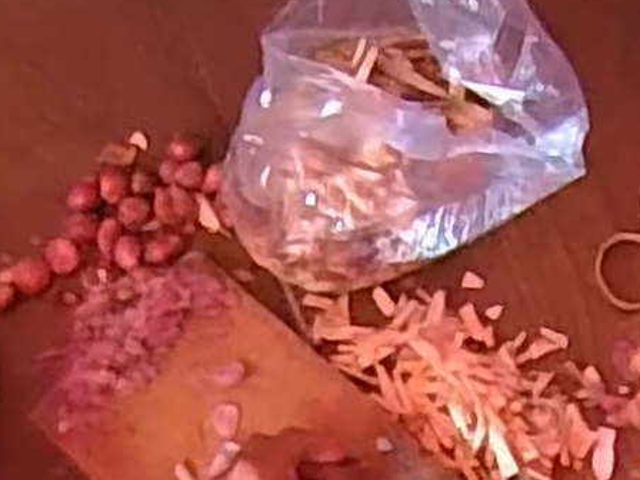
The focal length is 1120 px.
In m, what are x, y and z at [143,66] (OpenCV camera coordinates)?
(-0.118, -0.116, 0.760)

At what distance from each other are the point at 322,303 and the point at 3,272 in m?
0.19

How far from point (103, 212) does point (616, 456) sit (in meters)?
0.34

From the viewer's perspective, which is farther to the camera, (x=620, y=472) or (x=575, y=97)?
(x=620, y=472)

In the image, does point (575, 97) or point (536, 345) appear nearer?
point (575, 97)

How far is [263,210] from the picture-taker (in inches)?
24.35

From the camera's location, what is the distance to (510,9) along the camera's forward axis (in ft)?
1.80

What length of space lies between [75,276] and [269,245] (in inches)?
5.12

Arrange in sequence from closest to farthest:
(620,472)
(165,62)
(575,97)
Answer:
(575,97)
(620,472)
(165,62)

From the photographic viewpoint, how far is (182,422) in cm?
63.9

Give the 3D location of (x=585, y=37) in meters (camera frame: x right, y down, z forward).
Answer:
(0.168, -0.128, 0.704)

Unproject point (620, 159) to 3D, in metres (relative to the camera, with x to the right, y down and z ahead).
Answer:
(0.183, -0.049, 0.673)

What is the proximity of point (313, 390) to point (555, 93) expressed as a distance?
0.714 feet

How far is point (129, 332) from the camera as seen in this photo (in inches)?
25.80

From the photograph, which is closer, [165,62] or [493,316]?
[493,316]

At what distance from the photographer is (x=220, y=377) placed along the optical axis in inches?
25.35

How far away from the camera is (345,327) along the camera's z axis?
0.66 m

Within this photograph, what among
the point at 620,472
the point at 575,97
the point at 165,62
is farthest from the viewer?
the point at 165,62

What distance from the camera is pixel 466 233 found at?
1.944ft

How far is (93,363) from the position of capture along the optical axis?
65.3 centimetres

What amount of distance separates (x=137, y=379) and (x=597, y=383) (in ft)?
0.86

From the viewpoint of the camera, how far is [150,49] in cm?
76.3

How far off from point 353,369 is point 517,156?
162 mm
